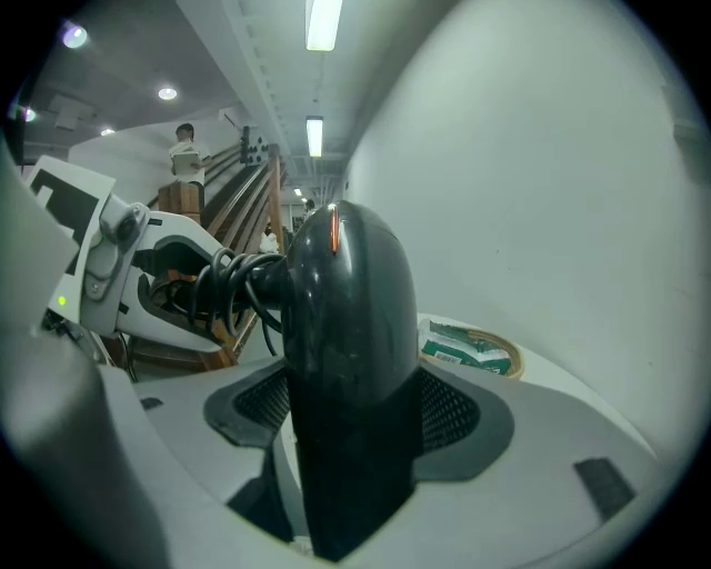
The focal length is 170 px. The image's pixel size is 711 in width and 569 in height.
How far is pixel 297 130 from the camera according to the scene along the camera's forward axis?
6.895 ft

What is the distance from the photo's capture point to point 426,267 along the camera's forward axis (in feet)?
2.82

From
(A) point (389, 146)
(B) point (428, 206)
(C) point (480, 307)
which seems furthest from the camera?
(A) point (389, 146)

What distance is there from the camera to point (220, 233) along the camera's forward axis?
1.05 metres

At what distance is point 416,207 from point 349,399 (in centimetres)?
103.3

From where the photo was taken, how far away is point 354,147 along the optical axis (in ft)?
7.58

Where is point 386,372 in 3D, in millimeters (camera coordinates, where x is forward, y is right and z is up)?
(80, 16, -48)

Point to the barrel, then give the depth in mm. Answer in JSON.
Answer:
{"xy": [347, 332], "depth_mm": 83}

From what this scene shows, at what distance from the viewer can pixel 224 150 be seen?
2677 millimetres

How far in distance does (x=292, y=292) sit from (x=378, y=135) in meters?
1.93

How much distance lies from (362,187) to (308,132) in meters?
1.07

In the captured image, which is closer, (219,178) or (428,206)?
(428,206)

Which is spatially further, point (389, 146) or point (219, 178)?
point (219, 178)

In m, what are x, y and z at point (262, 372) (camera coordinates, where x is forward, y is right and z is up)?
(0.079, -0.051, -0.051)

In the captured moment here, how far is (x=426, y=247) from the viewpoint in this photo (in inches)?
33.36

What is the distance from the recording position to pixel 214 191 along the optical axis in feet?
8.54

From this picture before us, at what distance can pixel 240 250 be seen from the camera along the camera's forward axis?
1334 mm

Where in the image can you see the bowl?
(474,349)

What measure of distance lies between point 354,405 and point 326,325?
0.04m
